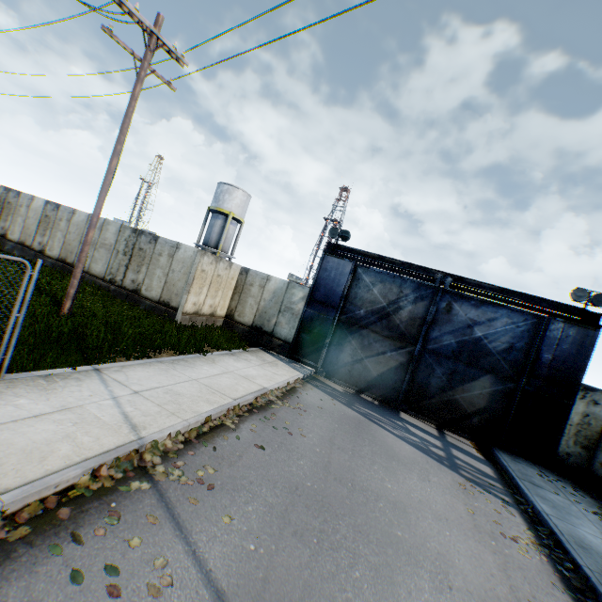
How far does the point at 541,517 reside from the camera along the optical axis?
7297 mm

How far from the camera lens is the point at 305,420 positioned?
852cm

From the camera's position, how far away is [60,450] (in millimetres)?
4172

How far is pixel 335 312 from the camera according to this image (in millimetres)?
14312

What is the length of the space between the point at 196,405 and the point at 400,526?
4665 millimetres

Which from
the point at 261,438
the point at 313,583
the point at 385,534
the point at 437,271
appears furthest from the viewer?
the point at 437,271

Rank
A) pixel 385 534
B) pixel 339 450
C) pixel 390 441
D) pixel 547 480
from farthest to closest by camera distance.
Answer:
pixel 547 480
pixel 390 441
pixel 339 450
pixel 385 534

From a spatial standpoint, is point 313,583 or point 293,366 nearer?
point 313,583

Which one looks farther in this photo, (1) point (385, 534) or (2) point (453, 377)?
(2) point (453, 377)

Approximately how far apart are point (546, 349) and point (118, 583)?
14.1 metres

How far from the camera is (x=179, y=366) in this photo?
882 centimetres

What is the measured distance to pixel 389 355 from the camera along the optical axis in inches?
529

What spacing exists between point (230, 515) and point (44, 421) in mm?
3189

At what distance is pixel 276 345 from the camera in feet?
49.6

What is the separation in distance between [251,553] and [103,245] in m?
15.8

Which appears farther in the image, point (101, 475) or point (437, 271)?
point (437, 271)

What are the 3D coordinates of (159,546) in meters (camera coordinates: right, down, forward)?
(-1.65, 2.87, 3.51)

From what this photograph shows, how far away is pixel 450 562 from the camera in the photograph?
4871mm

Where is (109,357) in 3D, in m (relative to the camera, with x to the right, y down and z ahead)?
(-5.06, 1.50, 7.96)

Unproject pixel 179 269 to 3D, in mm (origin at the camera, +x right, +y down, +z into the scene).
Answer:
(-5447, -1409, 13461)

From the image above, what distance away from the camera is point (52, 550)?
3.09 m

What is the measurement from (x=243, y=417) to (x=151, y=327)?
5.47 m

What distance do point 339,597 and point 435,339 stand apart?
35.7ft
